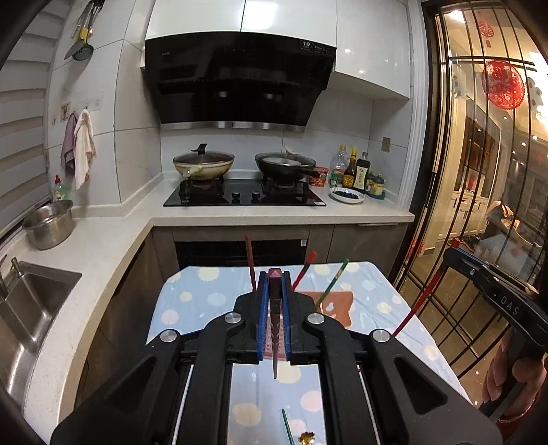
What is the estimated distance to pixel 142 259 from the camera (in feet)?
2.179

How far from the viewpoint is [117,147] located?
2.053 feet

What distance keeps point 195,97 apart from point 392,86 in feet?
3.579

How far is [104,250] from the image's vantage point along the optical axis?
1.663 ft

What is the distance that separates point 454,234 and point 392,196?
485 millimetres

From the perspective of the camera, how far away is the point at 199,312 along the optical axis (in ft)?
1.471

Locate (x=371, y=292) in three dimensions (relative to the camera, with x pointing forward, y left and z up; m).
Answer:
(0.560, -0.289, -0.209)

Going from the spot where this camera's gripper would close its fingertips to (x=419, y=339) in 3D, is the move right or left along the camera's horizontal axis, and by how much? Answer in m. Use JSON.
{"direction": "right", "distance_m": 0.374}

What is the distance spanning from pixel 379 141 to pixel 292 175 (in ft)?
2.527

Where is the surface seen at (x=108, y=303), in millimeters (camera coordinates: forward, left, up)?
(396, 438, -215)

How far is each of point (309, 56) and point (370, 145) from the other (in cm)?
86.0

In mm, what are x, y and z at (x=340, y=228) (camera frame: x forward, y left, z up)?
(954, -311, -31)

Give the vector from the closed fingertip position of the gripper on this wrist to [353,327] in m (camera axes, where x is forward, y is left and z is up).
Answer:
(0.310, -0.191, -0.220)

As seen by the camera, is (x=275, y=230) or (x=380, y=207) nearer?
(x=275, y=230)

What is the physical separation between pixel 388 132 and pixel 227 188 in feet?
3.580

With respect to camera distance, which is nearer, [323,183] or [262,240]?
[262,240]

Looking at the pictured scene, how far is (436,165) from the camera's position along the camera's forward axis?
35.32 inches

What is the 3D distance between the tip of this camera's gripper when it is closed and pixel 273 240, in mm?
782

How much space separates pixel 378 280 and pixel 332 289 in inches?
7.05

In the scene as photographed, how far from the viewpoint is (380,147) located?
1.269 meters

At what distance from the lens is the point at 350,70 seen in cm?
79.5

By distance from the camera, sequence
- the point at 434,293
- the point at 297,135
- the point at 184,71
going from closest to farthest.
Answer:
the point at 184,71
the point at 434,293
the point at 297,135

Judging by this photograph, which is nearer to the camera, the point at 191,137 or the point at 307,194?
the point at 307,194

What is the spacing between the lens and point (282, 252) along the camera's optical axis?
0.956 m

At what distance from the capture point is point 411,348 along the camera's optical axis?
1.190 ft

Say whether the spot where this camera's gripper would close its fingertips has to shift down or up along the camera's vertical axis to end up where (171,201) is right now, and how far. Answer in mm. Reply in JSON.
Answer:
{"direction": "up", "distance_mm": 131}

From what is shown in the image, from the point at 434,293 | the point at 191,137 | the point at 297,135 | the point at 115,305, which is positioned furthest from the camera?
the point at 297,135
